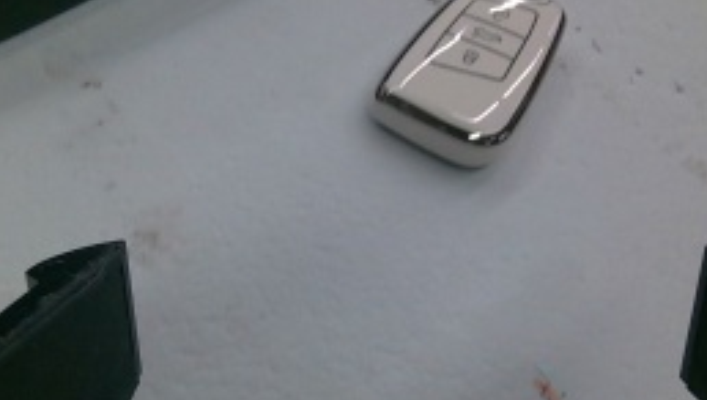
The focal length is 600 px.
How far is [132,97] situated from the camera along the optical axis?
0.574ft

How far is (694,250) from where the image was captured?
16.9 cm

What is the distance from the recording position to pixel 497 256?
0.16 m

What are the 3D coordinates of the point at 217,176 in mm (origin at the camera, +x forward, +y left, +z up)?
(165, 37, 6)

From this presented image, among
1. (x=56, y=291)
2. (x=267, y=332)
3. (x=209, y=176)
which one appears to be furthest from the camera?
(x=209, y=176)

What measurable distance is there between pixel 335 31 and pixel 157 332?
0.363 ft

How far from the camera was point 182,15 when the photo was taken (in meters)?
0.19

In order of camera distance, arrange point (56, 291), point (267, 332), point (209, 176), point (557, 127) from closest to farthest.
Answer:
point (56, 291), point (267, 332), point (209, 176), point (557, 127)

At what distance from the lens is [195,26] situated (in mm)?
192

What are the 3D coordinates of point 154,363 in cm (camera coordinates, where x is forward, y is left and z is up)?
(13.7, 4.7, -3.8)

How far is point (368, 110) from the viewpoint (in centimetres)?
18.2

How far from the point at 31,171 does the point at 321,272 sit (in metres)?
0.08

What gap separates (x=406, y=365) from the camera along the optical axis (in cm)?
14.3

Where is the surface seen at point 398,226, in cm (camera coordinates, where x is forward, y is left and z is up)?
(16.3, -1.2, -0.7)

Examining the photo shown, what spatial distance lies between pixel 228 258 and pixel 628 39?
15.6cm

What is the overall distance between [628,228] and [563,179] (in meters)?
0.02

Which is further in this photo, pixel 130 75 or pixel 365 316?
pixel 130 75

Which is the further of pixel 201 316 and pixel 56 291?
pixel 201 316

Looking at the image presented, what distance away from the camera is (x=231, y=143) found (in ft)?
0.56

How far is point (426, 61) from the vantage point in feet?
0.57

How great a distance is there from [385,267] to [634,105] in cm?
10.3

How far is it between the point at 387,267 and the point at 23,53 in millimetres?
126

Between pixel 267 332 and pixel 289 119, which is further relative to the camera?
pixel 289 119
